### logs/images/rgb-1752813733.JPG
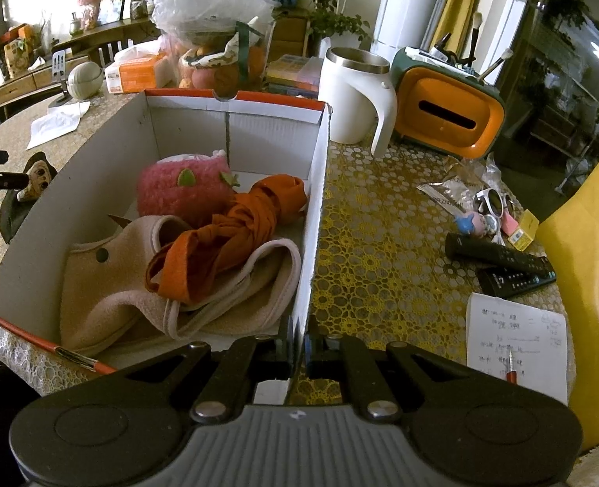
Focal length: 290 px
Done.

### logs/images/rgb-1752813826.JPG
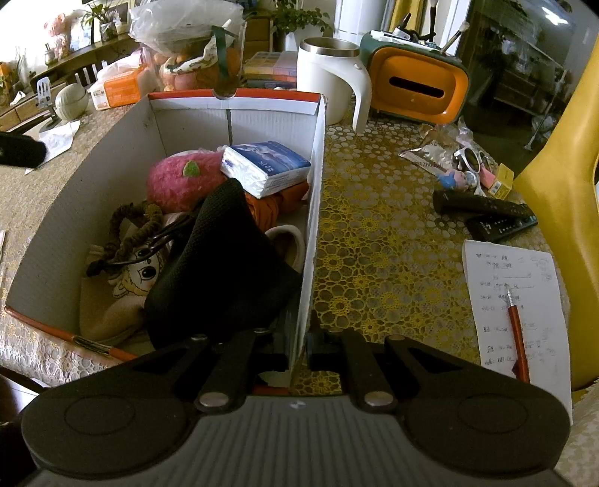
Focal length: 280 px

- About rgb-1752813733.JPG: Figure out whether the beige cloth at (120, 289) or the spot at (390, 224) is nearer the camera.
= beige cloth at (120, 289)
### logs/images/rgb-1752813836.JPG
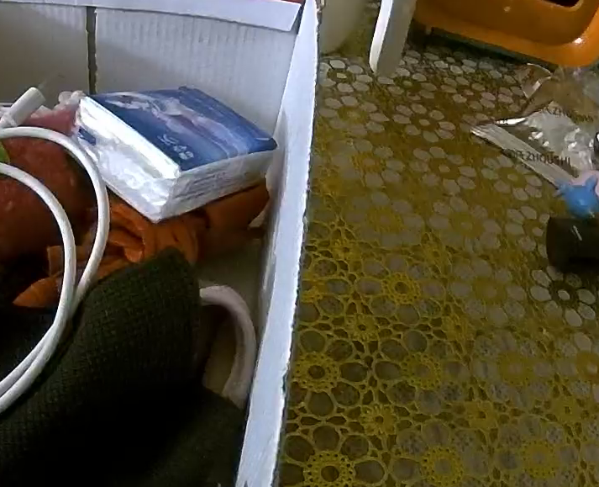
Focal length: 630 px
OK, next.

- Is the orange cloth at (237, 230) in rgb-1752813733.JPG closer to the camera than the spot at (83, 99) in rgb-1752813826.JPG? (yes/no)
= Yes
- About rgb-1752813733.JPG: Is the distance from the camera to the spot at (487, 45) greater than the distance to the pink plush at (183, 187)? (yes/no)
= Yes
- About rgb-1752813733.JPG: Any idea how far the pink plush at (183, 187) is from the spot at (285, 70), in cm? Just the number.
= 39.3
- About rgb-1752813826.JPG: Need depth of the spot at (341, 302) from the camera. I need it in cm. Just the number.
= 24.9
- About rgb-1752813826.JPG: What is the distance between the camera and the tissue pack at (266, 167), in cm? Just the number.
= 21.8
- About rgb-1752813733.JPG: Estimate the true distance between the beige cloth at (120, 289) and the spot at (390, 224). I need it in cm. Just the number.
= 28.0
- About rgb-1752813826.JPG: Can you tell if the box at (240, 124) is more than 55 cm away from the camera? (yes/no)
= No
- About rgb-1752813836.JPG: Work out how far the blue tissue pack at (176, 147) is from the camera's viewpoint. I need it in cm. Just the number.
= 21.4
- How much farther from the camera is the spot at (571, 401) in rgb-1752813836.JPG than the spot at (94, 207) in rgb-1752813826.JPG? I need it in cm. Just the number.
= 6.7
